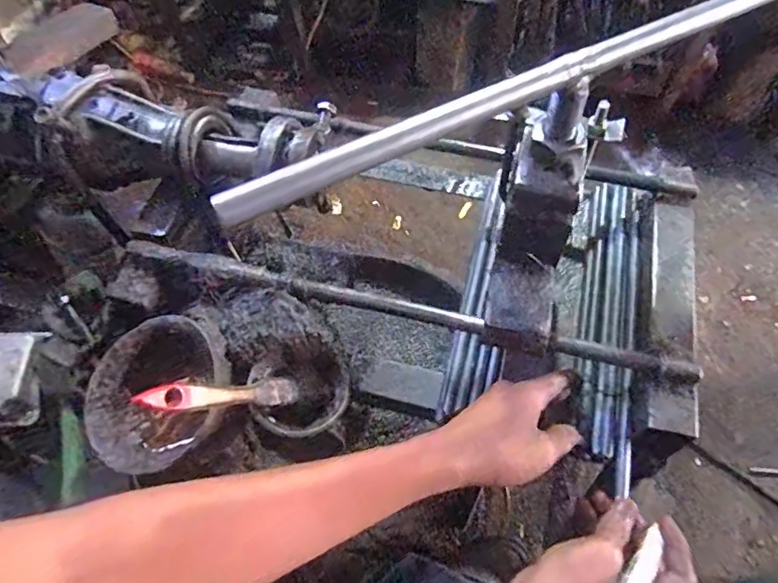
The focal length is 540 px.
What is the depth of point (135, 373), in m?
0.456
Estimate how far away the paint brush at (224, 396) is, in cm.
43.3
